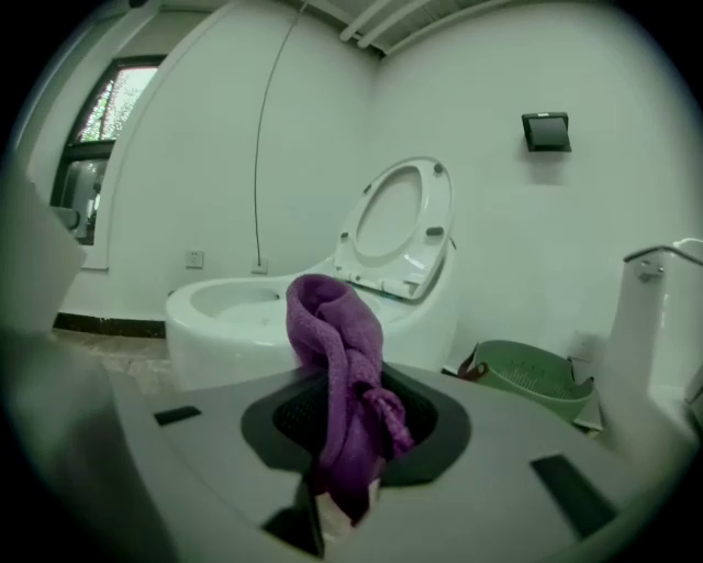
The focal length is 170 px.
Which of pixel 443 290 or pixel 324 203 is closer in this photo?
pixel 443 290

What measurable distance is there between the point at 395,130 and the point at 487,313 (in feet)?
3.82

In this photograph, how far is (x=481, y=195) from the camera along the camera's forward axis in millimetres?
525

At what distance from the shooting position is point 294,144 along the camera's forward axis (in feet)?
2.60

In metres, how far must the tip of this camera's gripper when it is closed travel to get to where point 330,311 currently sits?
0.03

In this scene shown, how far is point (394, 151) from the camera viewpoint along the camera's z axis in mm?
860

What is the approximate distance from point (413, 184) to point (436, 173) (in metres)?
0.09

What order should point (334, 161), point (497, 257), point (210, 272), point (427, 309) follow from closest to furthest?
point (427, 309) < point (497, 257) < point (210, 272) < point (334, 161)

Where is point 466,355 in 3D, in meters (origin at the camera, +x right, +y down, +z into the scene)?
(0.435, 0.297, 0.556)

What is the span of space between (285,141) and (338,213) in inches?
22.13

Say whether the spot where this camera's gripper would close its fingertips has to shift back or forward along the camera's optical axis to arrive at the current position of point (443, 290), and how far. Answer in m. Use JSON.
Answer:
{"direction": "forward", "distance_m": 0.168}

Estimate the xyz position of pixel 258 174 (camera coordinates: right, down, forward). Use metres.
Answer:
(-0.524, -0.572, 0.727)

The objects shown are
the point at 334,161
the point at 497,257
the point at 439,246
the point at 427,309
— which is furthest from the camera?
the point at 334,161

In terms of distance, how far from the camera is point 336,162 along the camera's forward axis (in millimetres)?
972

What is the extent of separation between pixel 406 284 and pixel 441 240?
11.2 centimetres

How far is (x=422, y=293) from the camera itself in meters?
0.31

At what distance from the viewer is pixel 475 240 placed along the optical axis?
556 millimetres

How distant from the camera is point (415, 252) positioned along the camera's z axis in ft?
1.12

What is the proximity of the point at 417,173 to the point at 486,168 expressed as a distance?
392 millimetres

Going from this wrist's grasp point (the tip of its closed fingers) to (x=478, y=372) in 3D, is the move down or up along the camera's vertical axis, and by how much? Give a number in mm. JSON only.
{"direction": "down", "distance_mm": 153}

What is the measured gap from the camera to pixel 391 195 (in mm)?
492

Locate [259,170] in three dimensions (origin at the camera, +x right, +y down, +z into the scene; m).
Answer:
(-0.520, -0.592, 0.725)

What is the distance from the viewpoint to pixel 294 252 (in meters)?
0.94

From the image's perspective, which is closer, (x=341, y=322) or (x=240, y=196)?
(x=341, y=322)

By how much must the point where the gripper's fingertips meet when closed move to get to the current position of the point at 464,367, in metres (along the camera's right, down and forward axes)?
(0.290, 0.176, 0.257)

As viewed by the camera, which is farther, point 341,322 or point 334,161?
point 334,161

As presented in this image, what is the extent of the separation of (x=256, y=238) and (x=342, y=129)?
962mm
